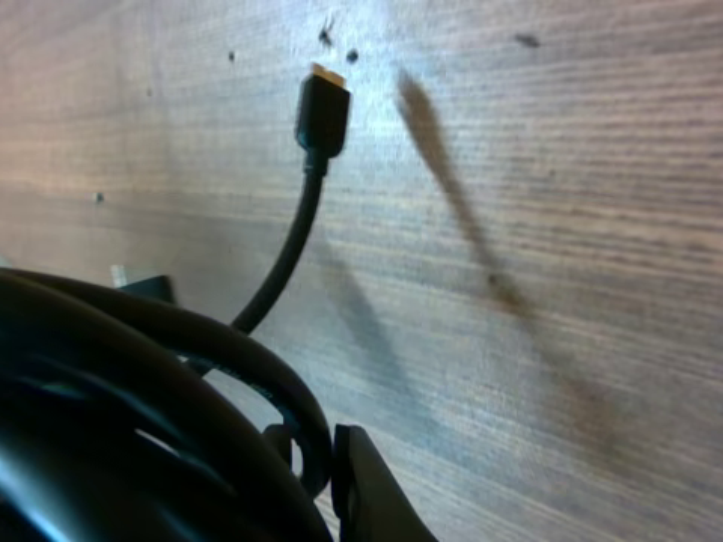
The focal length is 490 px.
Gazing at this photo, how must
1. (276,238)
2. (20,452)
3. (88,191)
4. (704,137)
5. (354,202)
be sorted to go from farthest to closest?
1. (88,191)
2. (276,238)
3. (354,202)
4. (704,137)
5. (20,452)

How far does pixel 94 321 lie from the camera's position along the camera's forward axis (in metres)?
0.058

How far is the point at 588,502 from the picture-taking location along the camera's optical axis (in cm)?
15.5

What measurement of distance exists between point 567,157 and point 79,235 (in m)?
0.314

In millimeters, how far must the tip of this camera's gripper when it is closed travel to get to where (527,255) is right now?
88

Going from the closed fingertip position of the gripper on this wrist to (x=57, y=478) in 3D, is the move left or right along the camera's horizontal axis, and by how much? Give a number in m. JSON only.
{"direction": "left", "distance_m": 0.025}

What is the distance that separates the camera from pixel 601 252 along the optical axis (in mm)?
137

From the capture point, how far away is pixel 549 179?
14.1cm

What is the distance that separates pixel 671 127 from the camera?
12.3 centimetres

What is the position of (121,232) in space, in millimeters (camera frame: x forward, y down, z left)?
(288, -24, 148)

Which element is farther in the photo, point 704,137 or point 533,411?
point 533,411

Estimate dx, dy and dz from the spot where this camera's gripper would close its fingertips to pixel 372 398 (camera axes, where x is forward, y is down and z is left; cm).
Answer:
(10.2, 1.6, -1.2)

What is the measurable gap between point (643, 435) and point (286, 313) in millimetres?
137

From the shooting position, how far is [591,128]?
5.21 inches

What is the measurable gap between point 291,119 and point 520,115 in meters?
0.089

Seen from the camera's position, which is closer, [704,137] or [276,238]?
[704,137]

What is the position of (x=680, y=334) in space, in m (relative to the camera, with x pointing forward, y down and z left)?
(0.131, 0.016, -0.081)

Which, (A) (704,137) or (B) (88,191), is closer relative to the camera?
(A) (704,137)

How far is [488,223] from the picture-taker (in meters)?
0.154

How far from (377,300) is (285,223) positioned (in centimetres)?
5.3

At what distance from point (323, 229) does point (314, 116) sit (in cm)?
5.6

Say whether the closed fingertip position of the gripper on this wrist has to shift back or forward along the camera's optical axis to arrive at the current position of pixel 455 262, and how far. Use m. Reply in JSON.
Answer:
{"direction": "forward", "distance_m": 0.068}

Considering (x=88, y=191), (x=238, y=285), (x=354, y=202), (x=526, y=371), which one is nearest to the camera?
(x=526, y=371)

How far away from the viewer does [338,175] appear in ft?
0.601

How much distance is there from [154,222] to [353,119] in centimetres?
14.7

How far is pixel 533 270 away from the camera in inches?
5.86

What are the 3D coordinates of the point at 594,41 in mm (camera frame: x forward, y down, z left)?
(127, -58, -58)
